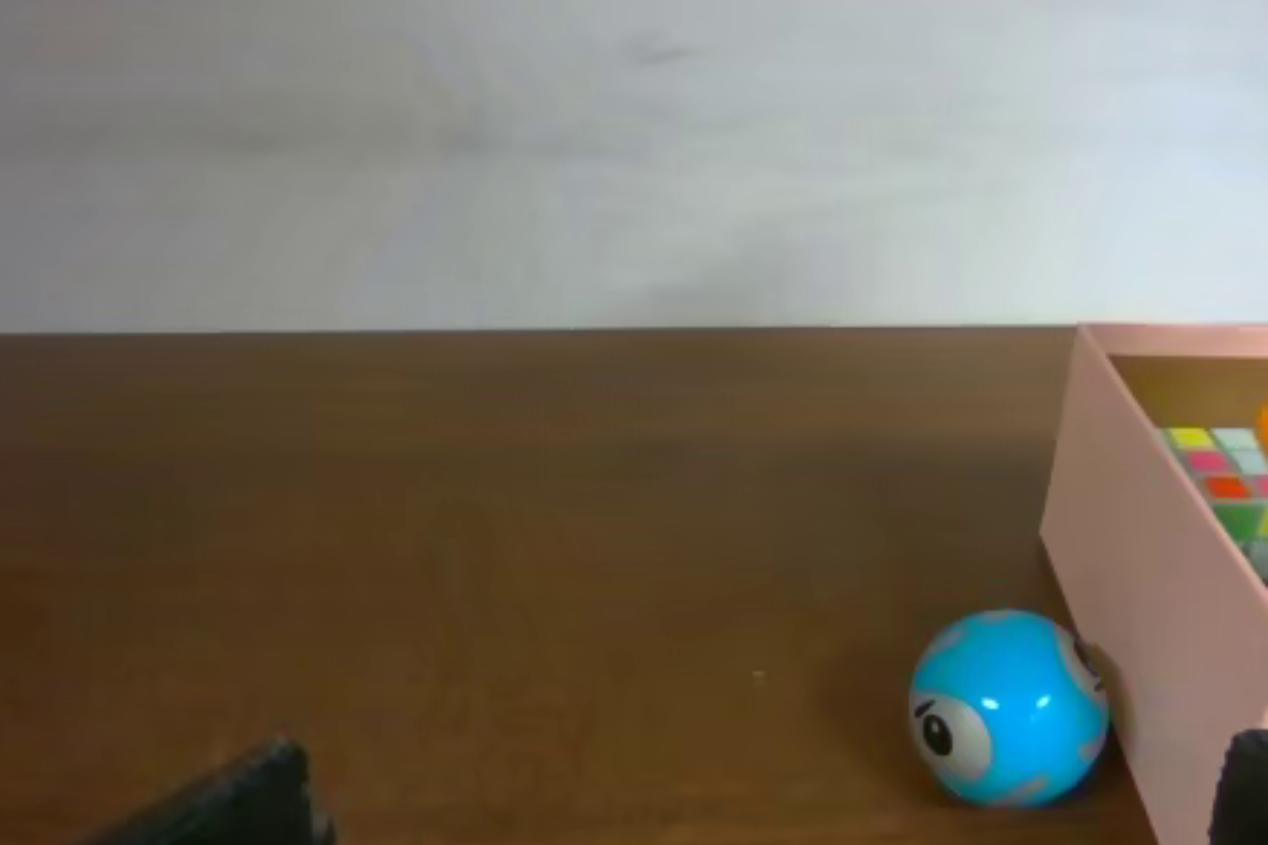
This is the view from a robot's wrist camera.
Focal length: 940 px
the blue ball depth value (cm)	26.5
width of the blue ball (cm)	5.8
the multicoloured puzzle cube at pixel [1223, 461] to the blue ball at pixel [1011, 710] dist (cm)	16.5
